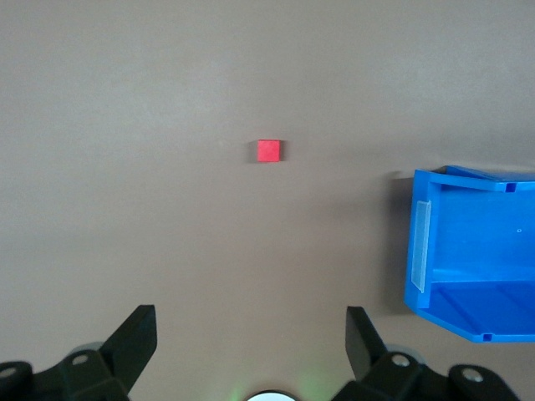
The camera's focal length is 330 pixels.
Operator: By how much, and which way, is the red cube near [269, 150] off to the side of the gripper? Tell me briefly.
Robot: 0.9 cm to the right, roughly.
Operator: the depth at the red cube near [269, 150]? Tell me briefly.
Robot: The red cube near [269, 150] sits about 53.7 cm away.
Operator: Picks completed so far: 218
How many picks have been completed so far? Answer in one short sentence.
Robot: So far, 218 picks have been completed.
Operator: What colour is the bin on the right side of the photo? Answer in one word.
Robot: Blue
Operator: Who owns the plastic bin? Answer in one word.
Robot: Unknown
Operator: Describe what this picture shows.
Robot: A small red cube and a blue plastic bin sit on a plain greyish surface, with two black gripper fingers visible at the bottom edge.
